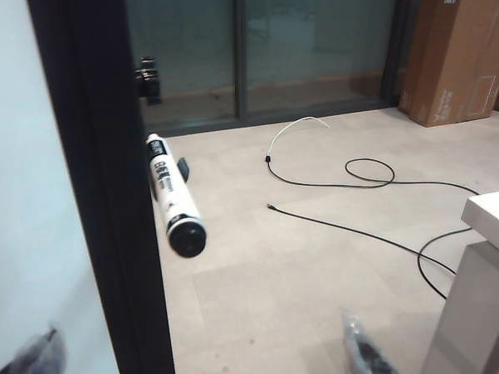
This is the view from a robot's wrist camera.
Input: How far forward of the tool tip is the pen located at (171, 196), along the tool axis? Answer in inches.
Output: 3.0 inches
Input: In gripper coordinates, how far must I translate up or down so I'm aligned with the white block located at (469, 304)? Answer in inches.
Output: down: 7.8 inches
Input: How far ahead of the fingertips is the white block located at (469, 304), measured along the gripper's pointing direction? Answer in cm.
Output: 18.9 centimeters
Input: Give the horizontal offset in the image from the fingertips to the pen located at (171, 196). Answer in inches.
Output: left: 0.9 inches
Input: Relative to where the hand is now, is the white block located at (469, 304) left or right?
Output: right
